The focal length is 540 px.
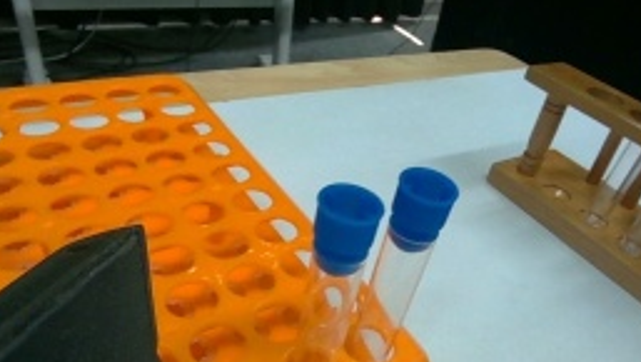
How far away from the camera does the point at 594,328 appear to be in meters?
0.266

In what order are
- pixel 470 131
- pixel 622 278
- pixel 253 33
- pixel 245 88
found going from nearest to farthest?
pixel 622 278
pixel 470 131
pixel 245 88
pixel 253 33

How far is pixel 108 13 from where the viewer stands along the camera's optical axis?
2.055 m

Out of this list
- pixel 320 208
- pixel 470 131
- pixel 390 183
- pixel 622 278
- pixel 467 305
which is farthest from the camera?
pixel 470 131

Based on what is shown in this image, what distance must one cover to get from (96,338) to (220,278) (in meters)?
0.128

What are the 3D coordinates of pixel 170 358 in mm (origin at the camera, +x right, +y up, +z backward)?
(-47, -56, -170)

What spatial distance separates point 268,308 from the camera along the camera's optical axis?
19.2 cm

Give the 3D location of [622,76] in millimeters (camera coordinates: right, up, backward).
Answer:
(632, 220, -1104)

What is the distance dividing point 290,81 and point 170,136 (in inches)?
9.94

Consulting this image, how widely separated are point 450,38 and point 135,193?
1.463 metres

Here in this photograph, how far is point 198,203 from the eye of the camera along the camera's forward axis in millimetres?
237

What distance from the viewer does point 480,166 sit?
1.279 feet

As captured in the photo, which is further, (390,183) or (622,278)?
(390,183)

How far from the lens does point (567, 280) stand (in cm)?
29.6

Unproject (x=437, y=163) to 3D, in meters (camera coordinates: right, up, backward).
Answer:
(0.085, 0.012, -0.387)

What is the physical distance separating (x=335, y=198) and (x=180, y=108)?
206 mm

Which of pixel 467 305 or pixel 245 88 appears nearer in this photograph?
pixel 467 305

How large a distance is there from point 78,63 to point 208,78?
60.39 inches

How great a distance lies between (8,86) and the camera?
5.548 feet

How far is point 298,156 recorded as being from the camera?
14.55 inches

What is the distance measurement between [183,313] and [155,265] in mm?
25

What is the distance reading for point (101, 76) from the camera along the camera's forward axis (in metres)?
1.795

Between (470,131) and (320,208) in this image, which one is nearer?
(320,208)
